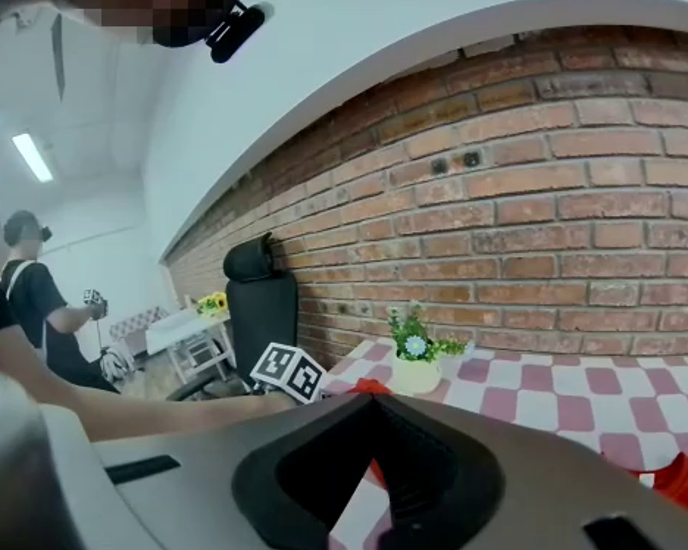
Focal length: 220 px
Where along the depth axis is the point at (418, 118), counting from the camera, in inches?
~17 inches
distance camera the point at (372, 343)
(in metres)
~0.65 metres
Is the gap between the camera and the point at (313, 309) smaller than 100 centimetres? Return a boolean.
true
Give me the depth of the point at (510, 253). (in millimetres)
~380 millimetres
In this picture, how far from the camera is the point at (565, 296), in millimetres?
~318 millimetres
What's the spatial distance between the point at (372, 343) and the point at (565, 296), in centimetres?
~52 centimetres
